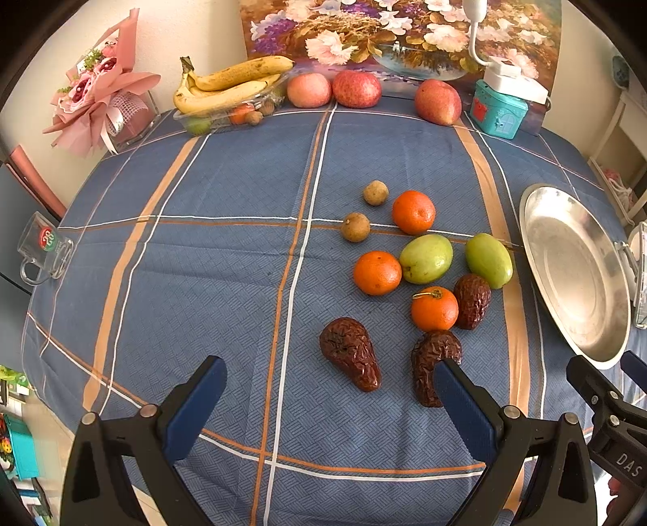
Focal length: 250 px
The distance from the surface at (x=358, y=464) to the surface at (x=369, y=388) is 0.06 metres.
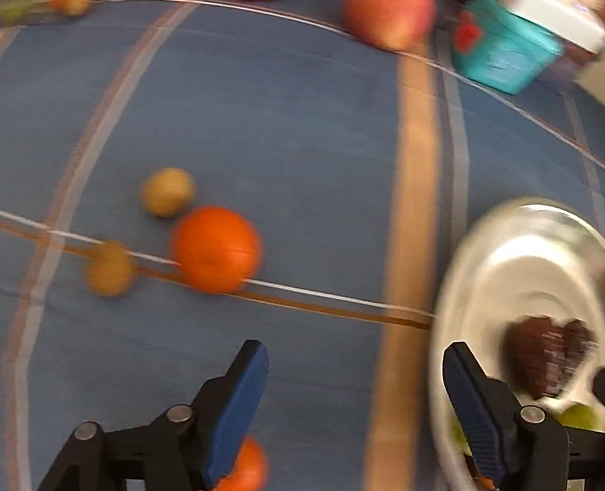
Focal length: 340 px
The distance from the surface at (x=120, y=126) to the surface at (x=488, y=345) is 0.27 metres.
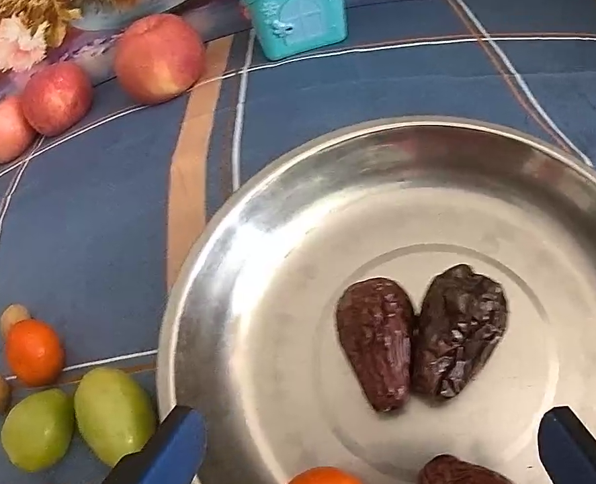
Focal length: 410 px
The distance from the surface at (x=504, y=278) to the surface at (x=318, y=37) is 0.24 metres.
